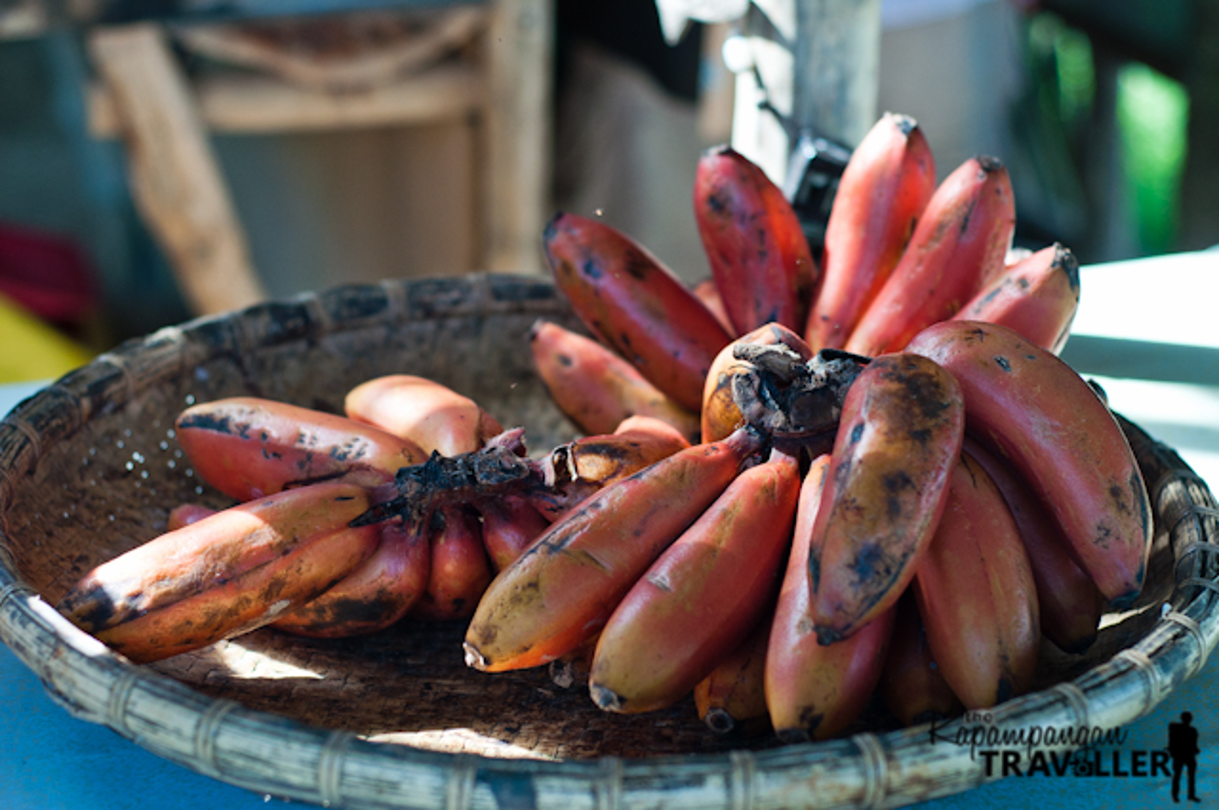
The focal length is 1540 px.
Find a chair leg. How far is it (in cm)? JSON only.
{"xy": [174, 170], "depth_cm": 151.3}
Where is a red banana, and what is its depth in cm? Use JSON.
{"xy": [221, 572], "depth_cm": 58.7}
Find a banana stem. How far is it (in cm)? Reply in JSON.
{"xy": [795, 393], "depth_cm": 58.3}
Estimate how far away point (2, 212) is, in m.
1.755
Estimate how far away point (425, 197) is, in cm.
195.2
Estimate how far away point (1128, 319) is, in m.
1.024
